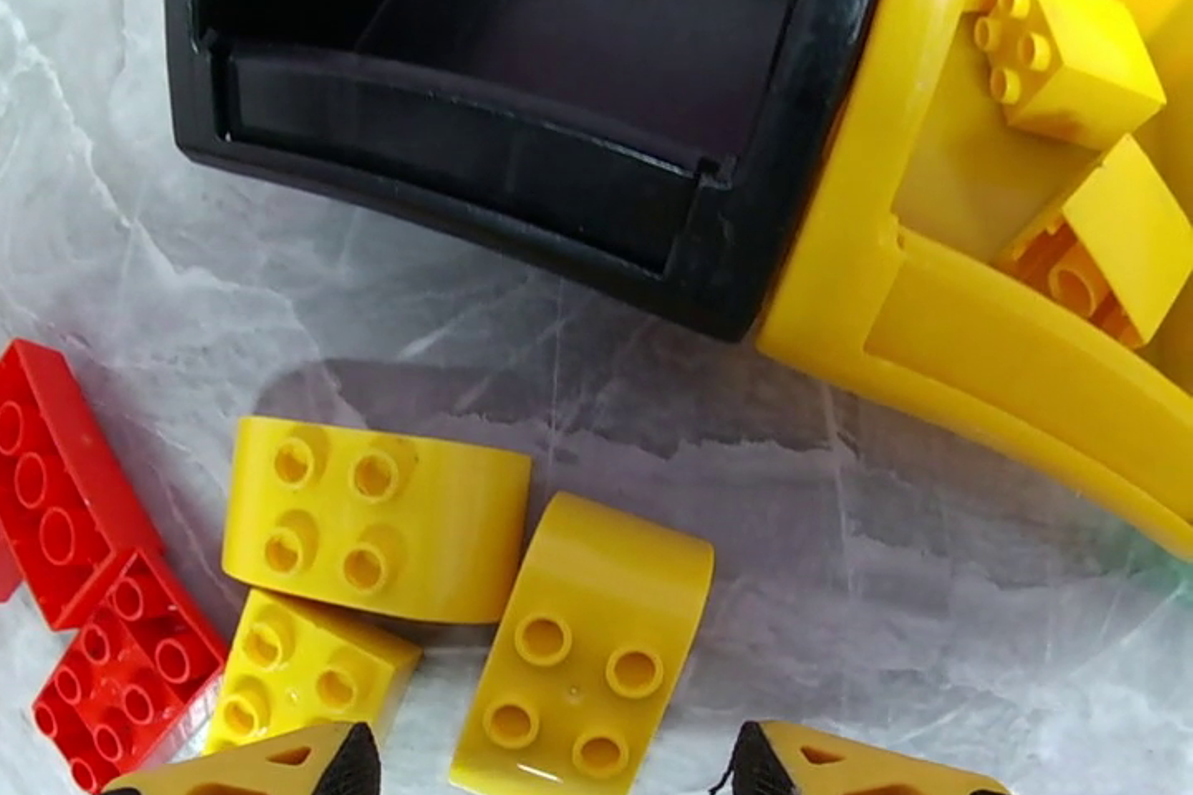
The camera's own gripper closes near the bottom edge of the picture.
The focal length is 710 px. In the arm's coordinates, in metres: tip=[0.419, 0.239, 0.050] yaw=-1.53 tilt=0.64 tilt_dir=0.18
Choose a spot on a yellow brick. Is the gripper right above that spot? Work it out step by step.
Yellow brick: pixel (602, 620)
Where the gripper would land: (573, 718)
Offset right in the picture ~ 0.006 m
Offset up in the picture ~ 0.018 m
Picture right, in the arm's axes = (cos(yaw), sin(yaw)) = (cos(-1.53), sin(-1.53)) = (0.041, -0.999)
Picture up, in the arm's axes = (-sin(yaw), cos(yaw)) = (0.999, 0.041)
Move = offset right * picture right + offset up * picture up = 0.006 * (0.041, -0.999) + 0.018 * (0.999, 0.041) = (0.018, -0.005) m
New position = tip + move = (0.419, 0.239) + (0.018, -0.005) = (0.437, 0.234) m
Length of the move = sqrt(0.018**2 + (-0.005)**2) = 0.019 m
Lined up (within 0.02 m)? 0.019 < 0.02, so yes
